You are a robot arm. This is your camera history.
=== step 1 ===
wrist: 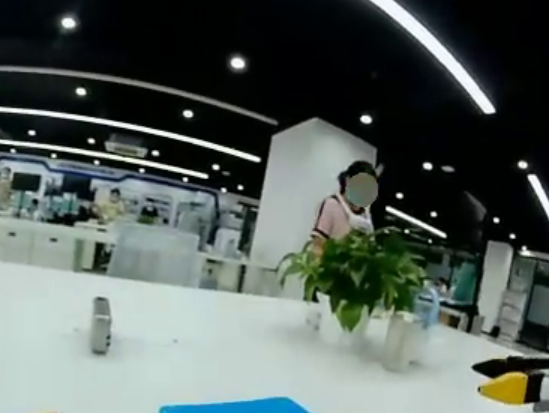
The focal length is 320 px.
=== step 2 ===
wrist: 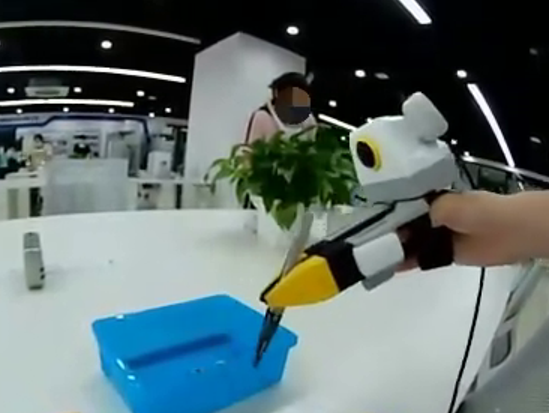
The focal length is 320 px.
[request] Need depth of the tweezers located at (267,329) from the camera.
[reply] approximately 0.21 meters
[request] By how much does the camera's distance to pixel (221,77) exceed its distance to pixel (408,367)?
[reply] approximately 2.98 meters
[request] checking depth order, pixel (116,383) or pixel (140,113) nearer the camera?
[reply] pixel (116,383)
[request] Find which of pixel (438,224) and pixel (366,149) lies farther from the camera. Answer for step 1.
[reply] pixel (438,224)
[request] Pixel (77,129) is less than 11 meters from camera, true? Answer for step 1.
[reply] yes
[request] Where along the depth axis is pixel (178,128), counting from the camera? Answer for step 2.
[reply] approximately 5.14 meters
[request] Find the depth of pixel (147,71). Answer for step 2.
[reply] approximately 4.37 meters
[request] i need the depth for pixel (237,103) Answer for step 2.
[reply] approximately 3.12 meters
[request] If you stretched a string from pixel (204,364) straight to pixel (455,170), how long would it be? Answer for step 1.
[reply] approximately 4.50 meters
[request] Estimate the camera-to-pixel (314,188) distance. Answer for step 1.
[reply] approximately 3.33 meters
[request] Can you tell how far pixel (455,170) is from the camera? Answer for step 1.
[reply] approximately 3.98 meters
